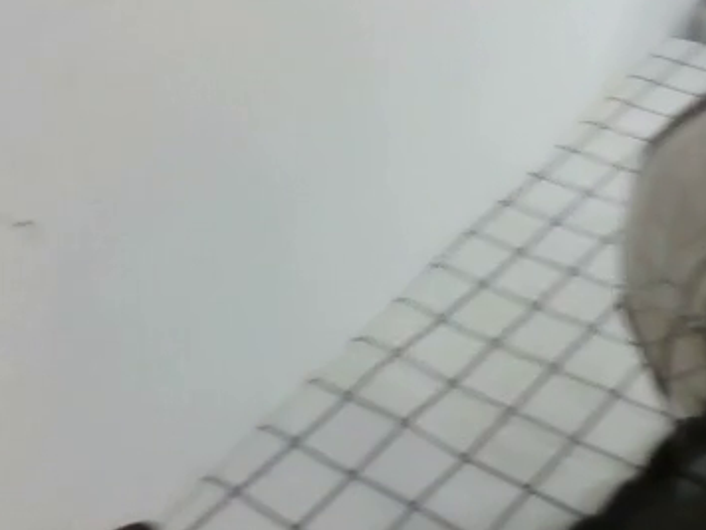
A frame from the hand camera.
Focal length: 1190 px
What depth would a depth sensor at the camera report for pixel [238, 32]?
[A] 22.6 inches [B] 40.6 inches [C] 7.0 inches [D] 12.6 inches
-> [A]
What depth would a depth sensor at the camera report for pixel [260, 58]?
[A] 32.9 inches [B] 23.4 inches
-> [B]
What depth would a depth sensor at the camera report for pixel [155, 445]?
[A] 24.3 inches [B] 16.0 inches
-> [A]
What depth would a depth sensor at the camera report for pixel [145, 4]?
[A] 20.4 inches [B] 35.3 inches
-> [A]
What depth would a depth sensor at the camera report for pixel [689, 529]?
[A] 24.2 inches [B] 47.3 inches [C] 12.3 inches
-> [A]
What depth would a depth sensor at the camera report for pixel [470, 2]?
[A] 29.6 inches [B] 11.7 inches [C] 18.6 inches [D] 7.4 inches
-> [A]
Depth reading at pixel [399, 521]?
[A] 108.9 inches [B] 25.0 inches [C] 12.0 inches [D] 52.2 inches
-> [B]
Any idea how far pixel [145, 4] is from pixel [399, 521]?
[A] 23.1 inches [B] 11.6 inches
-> [B]
